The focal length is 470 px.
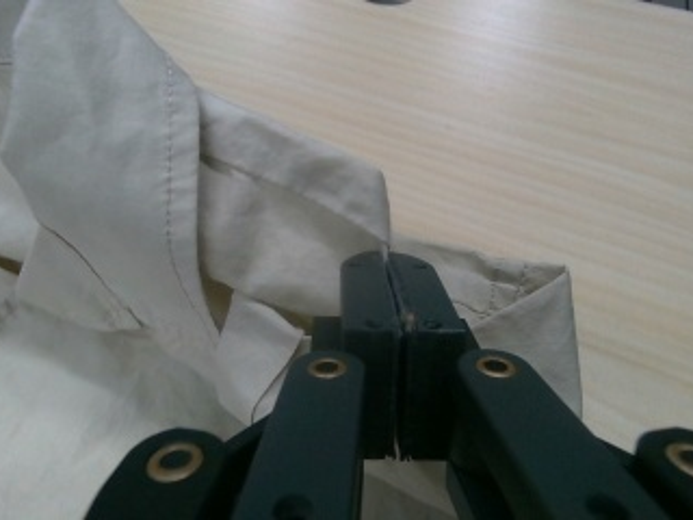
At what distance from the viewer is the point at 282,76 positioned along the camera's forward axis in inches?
11.69

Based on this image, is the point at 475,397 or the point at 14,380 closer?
the point at 475,397

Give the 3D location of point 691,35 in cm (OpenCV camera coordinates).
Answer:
(25.8, -16.8, 35.3)

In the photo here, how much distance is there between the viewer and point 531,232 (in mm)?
228

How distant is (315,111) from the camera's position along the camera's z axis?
0.910ft

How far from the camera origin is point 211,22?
0.333m

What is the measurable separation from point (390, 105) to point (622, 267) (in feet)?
0.508

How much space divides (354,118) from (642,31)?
248 mm

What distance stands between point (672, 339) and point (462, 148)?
0.136m

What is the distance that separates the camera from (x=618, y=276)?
21.5 cm

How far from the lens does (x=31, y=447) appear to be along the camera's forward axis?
0.160 meters

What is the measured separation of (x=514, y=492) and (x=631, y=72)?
0.353m

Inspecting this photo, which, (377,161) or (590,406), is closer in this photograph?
(590,406)

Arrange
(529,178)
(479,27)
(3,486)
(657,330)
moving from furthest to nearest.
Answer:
(479,27) > (529,178) > (657,330) > (3,486)

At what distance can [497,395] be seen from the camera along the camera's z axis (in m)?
0.064

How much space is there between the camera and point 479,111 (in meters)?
0.284

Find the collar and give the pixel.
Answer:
(85, 141)

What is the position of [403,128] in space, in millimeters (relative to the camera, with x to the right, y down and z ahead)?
(33, -75, 271)
